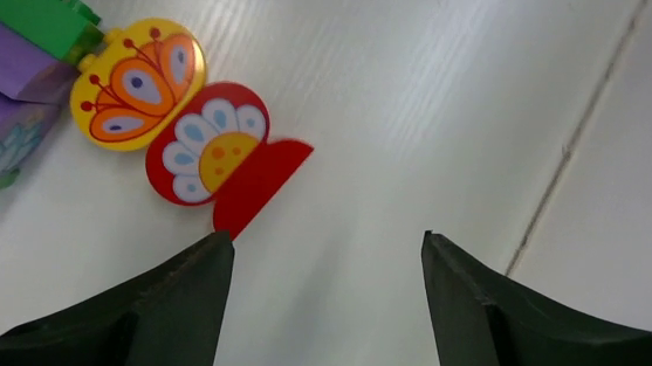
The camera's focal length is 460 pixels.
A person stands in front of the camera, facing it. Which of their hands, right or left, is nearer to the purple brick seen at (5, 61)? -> right
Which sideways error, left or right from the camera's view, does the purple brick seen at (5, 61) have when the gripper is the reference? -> left
